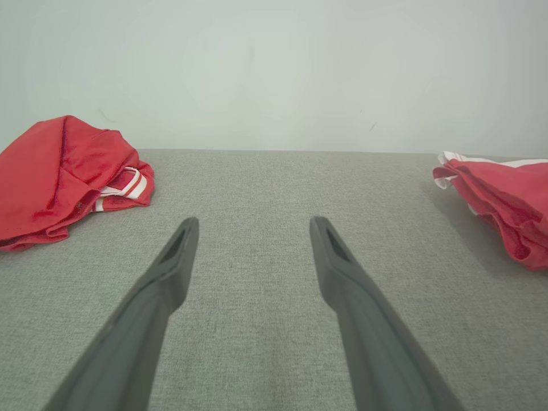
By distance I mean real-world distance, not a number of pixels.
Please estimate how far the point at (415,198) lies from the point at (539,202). Approximately 107 millimeters
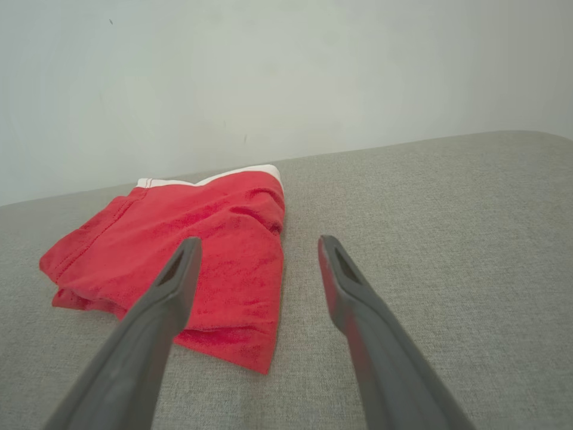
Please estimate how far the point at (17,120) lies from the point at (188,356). Approximately 733 millimeters
